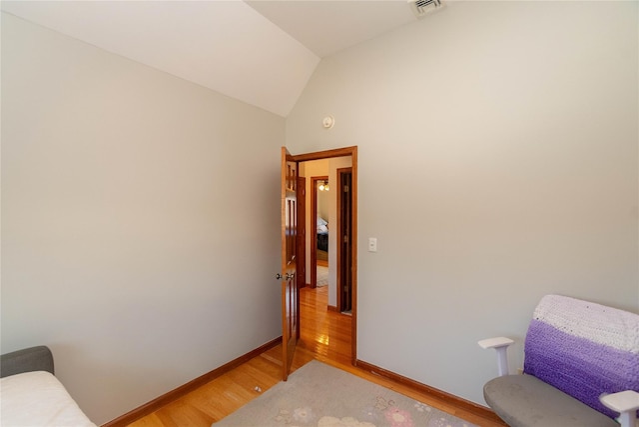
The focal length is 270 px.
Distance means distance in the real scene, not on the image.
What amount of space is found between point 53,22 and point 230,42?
1.06 metres

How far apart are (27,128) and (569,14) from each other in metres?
3.23

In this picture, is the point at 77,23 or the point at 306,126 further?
the point at 306,126

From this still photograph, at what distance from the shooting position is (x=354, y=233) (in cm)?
260

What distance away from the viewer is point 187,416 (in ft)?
6.51

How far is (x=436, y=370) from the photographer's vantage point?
2168 millimetres

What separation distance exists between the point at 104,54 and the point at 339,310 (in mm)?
3762

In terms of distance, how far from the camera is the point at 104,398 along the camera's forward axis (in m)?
1.80

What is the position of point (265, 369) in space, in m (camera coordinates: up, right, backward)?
(-1.49, -0.52, -2.59)

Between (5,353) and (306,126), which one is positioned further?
(306,126)

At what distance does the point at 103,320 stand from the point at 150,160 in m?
1.14

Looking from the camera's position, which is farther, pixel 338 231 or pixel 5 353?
pixel 338 231

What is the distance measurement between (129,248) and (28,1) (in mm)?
1466

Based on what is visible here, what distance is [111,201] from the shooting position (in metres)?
1.83

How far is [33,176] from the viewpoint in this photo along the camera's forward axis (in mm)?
1541

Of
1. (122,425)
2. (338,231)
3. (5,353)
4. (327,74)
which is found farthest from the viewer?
(338,231)

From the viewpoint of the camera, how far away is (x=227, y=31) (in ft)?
6.86

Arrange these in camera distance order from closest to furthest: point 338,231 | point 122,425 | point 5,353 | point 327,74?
point 5,353 → point 122,425 → point 327,74 → point 338,231

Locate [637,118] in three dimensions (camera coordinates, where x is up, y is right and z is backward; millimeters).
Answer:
(521, 1747, -1488)

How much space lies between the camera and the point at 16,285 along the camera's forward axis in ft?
4.89

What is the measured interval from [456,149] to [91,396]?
3.02 meters

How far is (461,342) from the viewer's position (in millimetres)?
2053

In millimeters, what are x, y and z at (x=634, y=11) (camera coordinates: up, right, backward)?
(1107, 1729, -1487)
